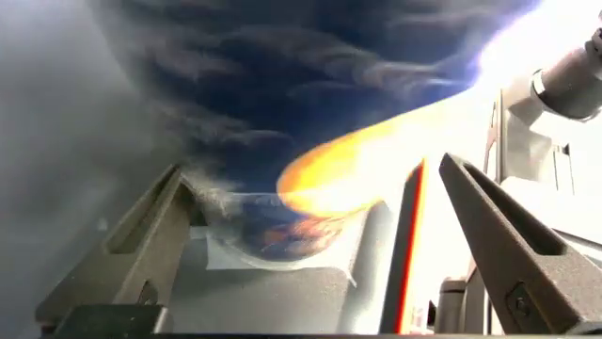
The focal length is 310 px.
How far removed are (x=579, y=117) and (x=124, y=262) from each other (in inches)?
21.49

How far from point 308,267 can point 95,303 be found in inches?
3.57

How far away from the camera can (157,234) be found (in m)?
0.085

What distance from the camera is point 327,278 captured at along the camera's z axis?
141 millimetres

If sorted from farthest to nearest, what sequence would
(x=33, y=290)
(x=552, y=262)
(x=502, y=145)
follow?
(x=502, y=145)
(x=33, y=290)
(x=552, y=262)

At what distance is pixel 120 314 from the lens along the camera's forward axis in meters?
0.063

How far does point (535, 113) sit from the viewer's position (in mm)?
429

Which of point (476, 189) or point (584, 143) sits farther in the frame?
point (584, 143)

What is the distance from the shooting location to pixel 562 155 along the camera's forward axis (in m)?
0.429

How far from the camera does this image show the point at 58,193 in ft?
0.446

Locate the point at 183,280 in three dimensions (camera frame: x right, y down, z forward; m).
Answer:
(-0.049, 0.044, 0.130)

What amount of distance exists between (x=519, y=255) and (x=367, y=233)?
0.078 metres

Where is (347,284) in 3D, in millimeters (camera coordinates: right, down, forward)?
(21, 49, 141)

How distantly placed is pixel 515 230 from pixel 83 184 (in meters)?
0.168

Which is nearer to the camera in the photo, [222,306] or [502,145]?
[222,306]

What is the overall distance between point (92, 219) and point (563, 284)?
16.2 cm

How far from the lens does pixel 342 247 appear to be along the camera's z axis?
14.8cm

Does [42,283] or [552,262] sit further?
[42,283]

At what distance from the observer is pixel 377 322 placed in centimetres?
13.7

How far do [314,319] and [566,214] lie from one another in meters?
0.399

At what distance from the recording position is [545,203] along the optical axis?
0.380 metres

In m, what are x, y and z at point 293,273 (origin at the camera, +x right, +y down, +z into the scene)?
(-0.003, 0.044, 0.139)

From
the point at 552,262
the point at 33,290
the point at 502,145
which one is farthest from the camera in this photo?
the point at 502,145
